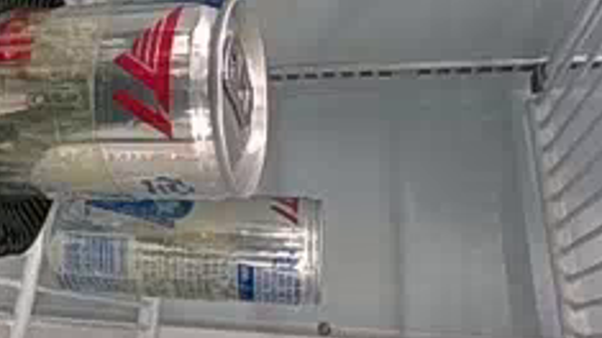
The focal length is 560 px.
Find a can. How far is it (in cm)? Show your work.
Pixel: (201, 249)
Endpoints: (47, 250), (321, 250)
Apparent size = 321 − 47 = 274 px
Actual size ≈ 13.1 cm
Distance from the camera = focal length × actual size ÷ apparent size = 560 × 13.1 ÷ 274 = 26.8 cm
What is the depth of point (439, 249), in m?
0.402
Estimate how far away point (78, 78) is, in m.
0.128
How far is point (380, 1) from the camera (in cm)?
34.1
